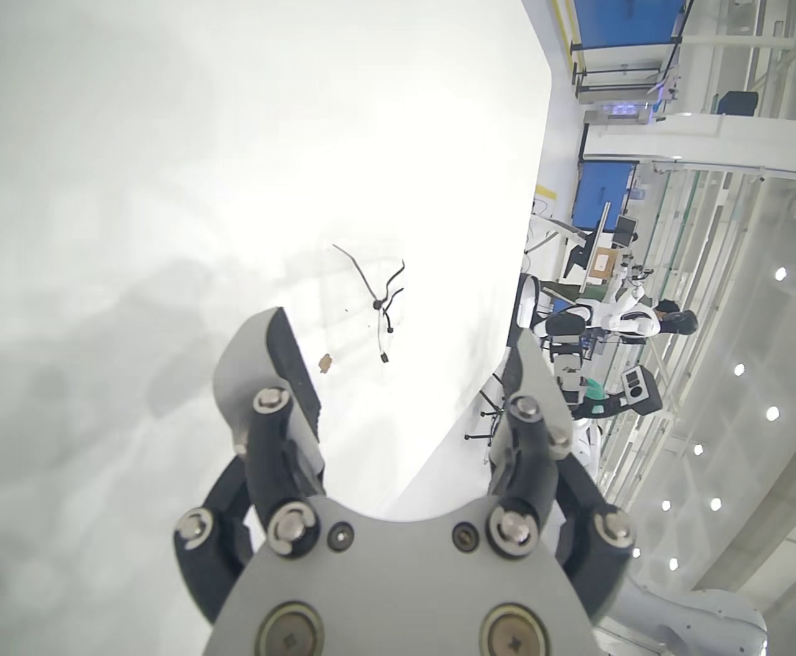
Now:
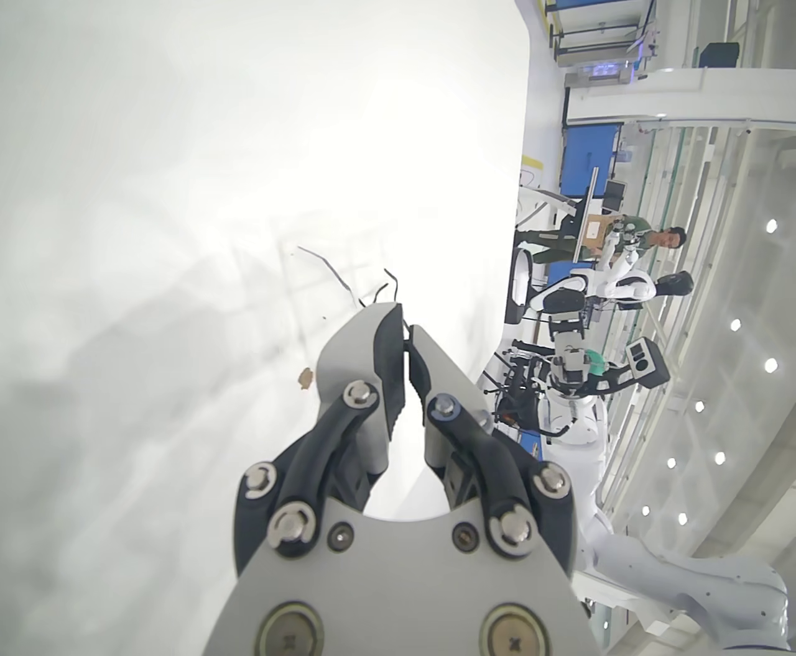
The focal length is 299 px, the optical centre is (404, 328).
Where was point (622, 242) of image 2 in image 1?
[629, 277]
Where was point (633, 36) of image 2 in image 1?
[654, 80]
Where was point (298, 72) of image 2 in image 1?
[349, 94]
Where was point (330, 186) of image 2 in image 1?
[363, 194]
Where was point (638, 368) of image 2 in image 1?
[632, 394]
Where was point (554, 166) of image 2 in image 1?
[568, 197]
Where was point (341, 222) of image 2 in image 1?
[369, 226]
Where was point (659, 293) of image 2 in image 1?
[663, 330]
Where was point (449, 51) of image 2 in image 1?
[477, 84]
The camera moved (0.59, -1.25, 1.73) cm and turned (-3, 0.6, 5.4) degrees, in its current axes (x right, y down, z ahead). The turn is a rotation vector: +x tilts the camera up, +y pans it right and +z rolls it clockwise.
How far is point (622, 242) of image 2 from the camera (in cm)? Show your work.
Same point in image 1: (629, 277)
Lens distortion: small
Corrected for the turn = (629, 277) rotated by (3, -0.6, -5.4) degrees = (620, 240)
Disparity in x = 620 - 622 = -2 px, too small to triangulate
Depth by eye ≈ 216.5 cm
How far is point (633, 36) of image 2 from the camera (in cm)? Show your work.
Same point in image 1: (654, 80)
Lens distortion: too large to triangulate
Depth by eye ≈ 289.0 cm
